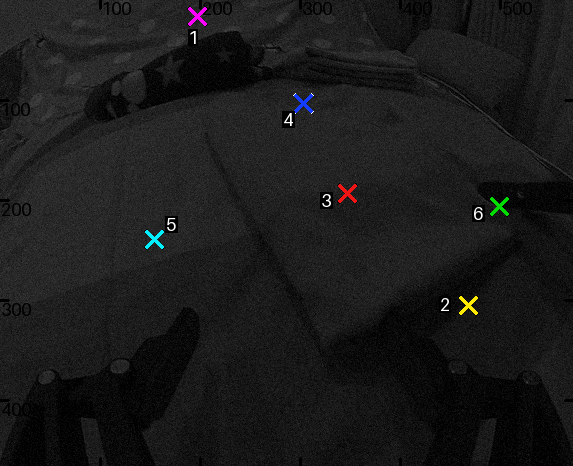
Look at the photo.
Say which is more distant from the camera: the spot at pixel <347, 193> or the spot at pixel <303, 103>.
the spot at pixel <303, 103>
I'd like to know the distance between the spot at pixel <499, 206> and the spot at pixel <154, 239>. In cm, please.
25.4 cm
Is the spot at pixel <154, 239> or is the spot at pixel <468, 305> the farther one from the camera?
the spot at pixel <154, 239>
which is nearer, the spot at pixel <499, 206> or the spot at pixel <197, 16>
the spot at pixel <499, 206>
